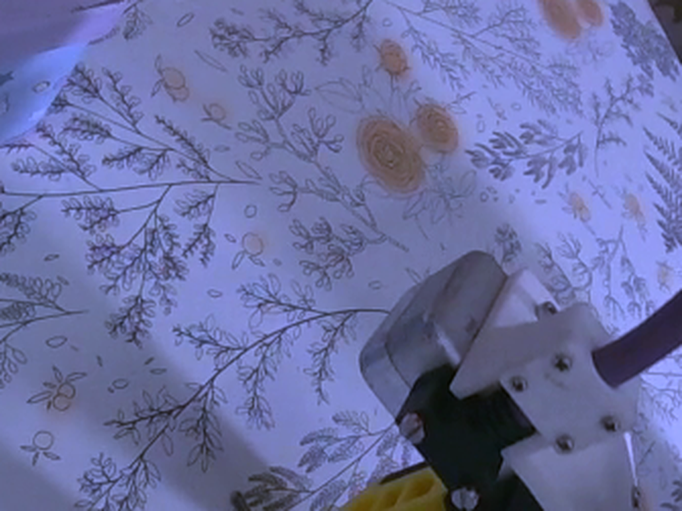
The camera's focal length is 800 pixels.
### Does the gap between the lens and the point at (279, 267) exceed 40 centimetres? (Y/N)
N

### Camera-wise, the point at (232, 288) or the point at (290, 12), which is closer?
The point at (232, 288)

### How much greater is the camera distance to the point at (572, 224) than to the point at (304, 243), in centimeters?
12.7 centimetres

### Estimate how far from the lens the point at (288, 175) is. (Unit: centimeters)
32.0 centimetres

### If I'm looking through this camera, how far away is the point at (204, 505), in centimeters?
24.3 centimetres

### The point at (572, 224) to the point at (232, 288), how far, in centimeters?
22.8 centimetres

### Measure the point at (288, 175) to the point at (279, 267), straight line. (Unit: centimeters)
4.2 centimetres

